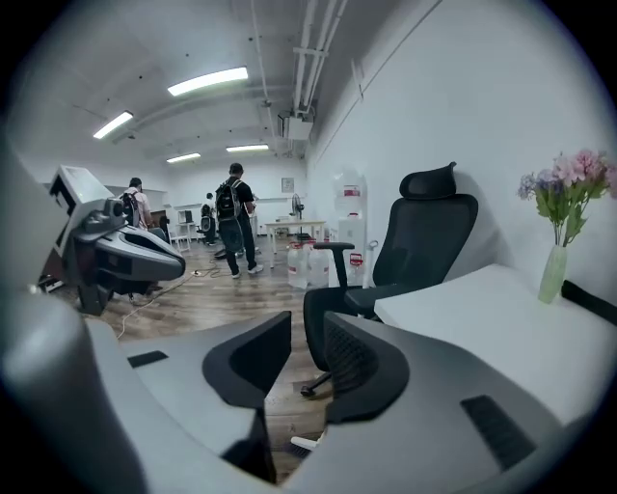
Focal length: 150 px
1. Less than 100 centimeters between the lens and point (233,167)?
No
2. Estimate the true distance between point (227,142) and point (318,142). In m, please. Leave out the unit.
3.205
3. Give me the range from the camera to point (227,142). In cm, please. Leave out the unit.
387.9
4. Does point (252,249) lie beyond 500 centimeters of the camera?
No
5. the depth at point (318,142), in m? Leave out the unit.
3.041
